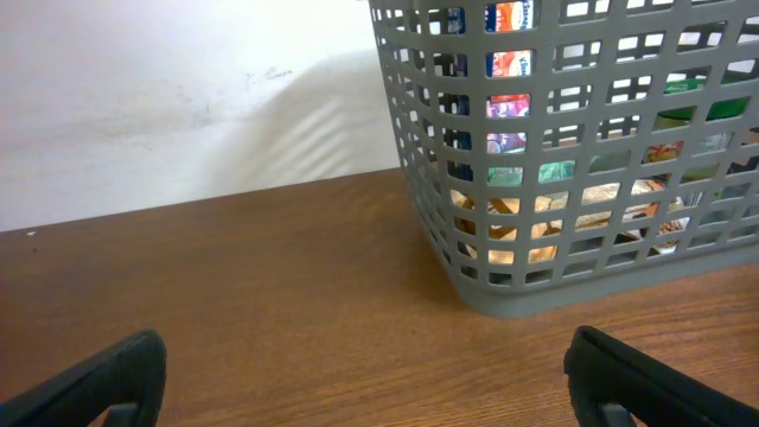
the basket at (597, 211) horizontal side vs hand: Right
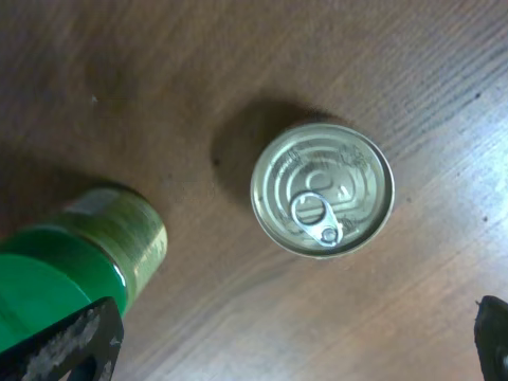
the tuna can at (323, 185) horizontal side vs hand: Right
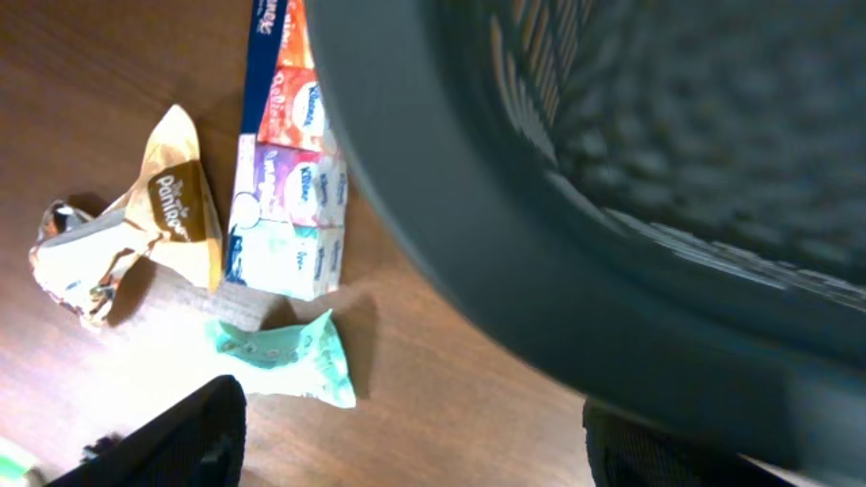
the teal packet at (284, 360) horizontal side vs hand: Left
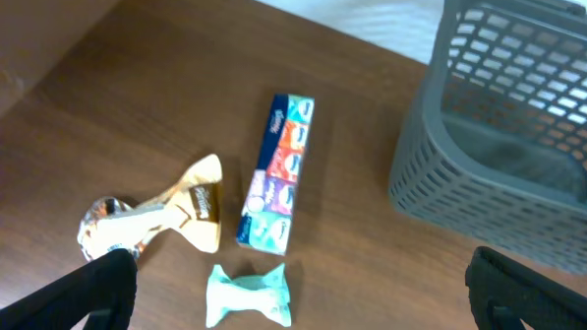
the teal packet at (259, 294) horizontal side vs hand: Left
